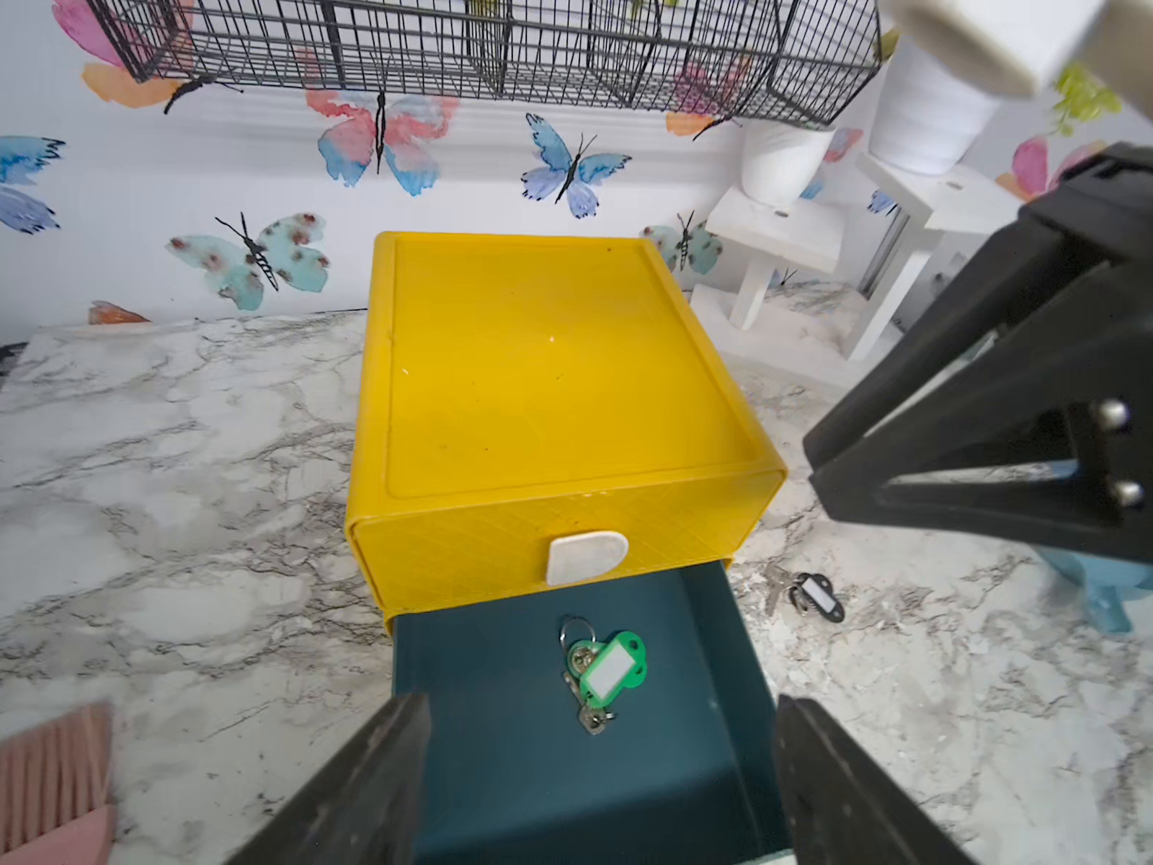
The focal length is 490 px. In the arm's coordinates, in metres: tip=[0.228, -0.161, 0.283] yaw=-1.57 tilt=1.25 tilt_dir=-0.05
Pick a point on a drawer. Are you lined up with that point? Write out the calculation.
Drawer: at (498, 719)
Going straight down, the gripper lands: below the image
Offset right in the image ≈ -0.026 m
Offset up in the image ≈ 0.055 m
Image right, in the arm's axes = (cos(yaw), sin(yaw)) = (cos(-1.57), sin(-1.57)) = (0.001, -1.000)
Image up, in the arm's axes = (-sin(yaw), cos(yaw)) = (1.000, 0.001)
Move = offset right × image right + offset up × image up = -0.026 × (0.001, -1.000) + 0.055 × (1.000, 0.001) = (0.055, 0.026) m
Goal = tip + move = (0.228, -0.161) + (0.055, 0.026) = (0.283, -0.135) m
Distance to move = √(0.055² + 0.026²) = 0.061 m
Lined up (within 0.02 m)? 0.061 ≥ 0.02, so no
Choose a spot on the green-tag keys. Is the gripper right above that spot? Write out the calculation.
Green-tag keys: at (604, 669)
Going straight down, the gripper lands: below the image
Offset right in the image ≈ 0.033 m
Offset up in the image ≈ 0.080 m
Image right, in the arm's axes = (cos(yaw), sin(yaw)) = (cos(-1.57), sin(-1.57)) = (0.001, -1.000)
Image up, in the arm's axes = (-sin(yaw), cos(yaw)) = (1.000, 0.001)
Move = offset right × image right + offset up × image up = 0.033 × (0.001, -1.000) + 0.080 × (1.000, 0.001) = (0.080, -0.033) m
Goal = tip + move = (0.228, -0.161) + (0.080, -0.033) = (0.308, -0.194) m
Distance to move = √(0.080² + (-0.033)²) = 0.087 m
Lined up (within 0.02 m)? 0.087 ≥ 0.02, so no
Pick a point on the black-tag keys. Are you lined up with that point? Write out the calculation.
Black-tag keys: at (811, 595)
Going straight down, the gripper lands: below the image
Offset right in the image ≈ 0.234 m
Offset up in the image ≈ 0.182 m
Image right, in the arm's axes = (cos(yaw), sin(yaw)) = (cos(-1.57), sin(-1.57)) = (0.001, -1.000)
Image up, in the arm's axes = (-sin(yaw), cos(yaw)) = (1.000, 0.001)
Move = offset right × image right + offset up × image up = 0.234 × (0.001, -1.000) + 0.182 × (1.000, 0.001) = (0.182, -0.234) m
Goal = tip + move = (0.228, -0.161) + (0.182, -0.234) = (0.410, -0.395) m
Distance to move = √(0.182² + (-0.234)²) = 0.296 m
Lined up (within 0.02 m)? 0.296 ≥ 0.02, so no
